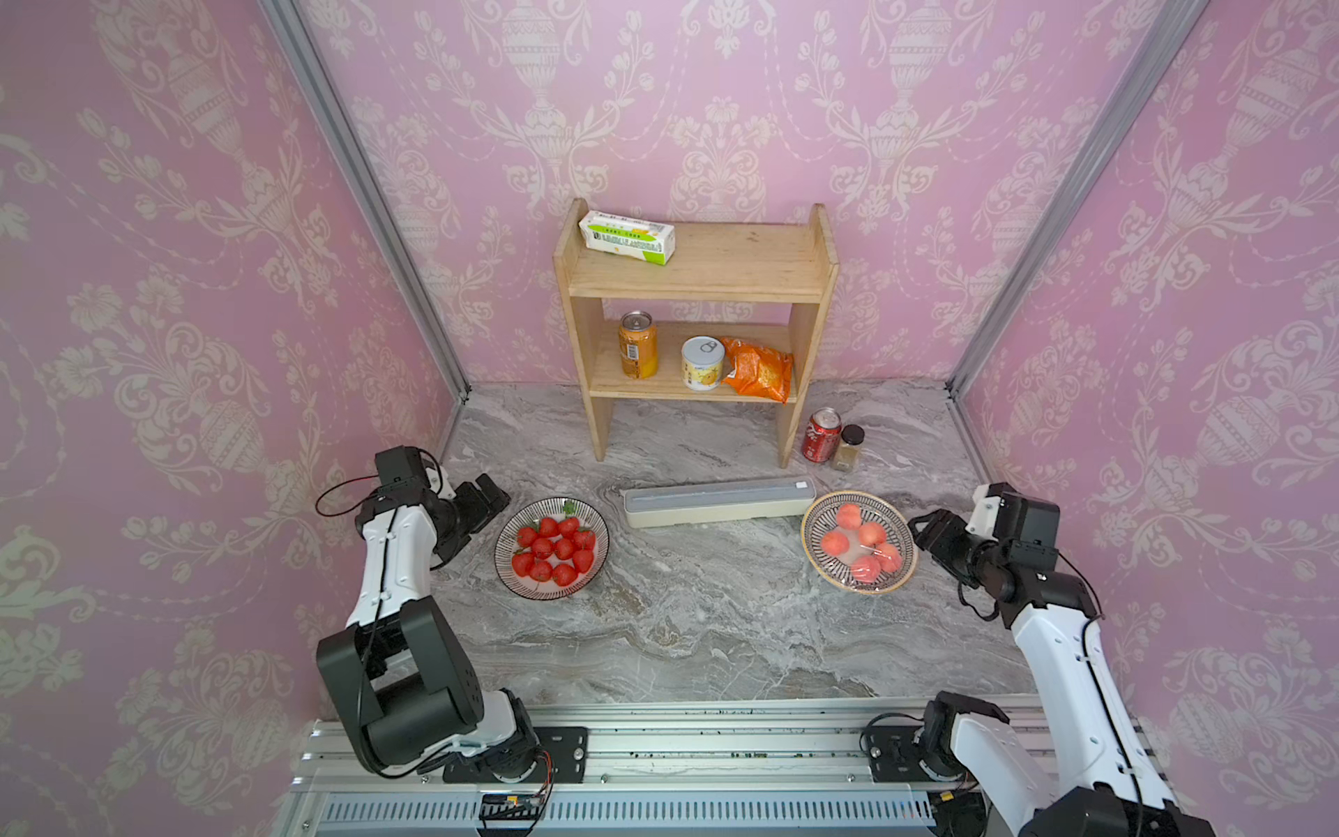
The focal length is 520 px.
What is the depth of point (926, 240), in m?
0.977
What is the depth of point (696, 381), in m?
0.910
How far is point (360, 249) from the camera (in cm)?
89.9
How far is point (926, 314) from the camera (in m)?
1.115
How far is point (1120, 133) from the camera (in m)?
0.799
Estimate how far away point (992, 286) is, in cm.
105.9
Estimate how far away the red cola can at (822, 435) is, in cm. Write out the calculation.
Edges: (813, 462), (831, 408)
Physical span ≈ 12.2 cm
Span in the image = √((831 − 813)² + (462 − 408)²) = 57 px
Distance = focal length × physical span / span in the image = 520 × 12.2 / 57 = 111.3 cm
